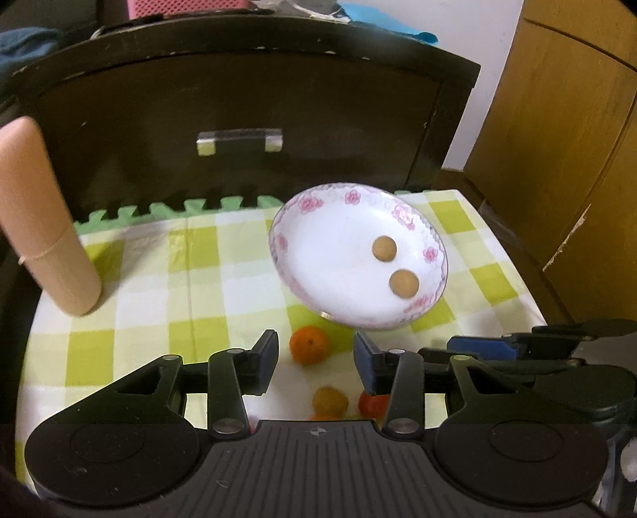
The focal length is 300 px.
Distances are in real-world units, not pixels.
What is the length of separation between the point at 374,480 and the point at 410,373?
4.7 cm

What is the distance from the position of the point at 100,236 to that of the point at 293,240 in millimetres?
239

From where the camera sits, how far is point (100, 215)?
0.308m

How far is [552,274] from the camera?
23.53 inches

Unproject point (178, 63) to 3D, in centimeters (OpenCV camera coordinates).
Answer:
(-13.5, -20.0, 21.5)

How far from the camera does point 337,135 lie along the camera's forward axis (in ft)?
1.063

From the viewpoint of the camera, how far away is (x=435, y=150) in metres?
0.362

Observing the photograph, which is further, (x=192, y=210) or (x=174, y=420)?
(x=192, y=210)

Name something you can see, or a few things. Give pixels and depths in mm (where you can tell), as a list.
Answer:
- red fruit [372, 405]: 213 mm
- tall beige cylinder [43, 223]
- orange [309, 345]: 235 mm
- metal handle [238, 140]: 284 mm
- yellowish fruit [329, 401]: 211 mm

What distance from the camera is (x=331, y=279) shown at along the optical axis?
11.71 inches

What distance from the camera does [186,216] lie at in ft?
1.072

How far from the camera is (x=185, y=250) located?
0.300m

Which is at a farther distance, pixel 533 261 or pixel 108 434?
pixel 533 261

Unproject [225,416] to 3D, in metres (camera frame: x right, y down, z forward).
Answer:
(-0.022, 0.036, 0.064)

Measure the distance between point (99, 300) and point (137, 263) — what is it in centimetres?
5.8

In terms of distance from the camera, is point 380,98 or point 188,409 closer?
point 188,409

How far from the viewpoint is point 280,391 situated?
22.9 centimetres

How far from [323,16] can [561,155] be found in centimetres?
65.2
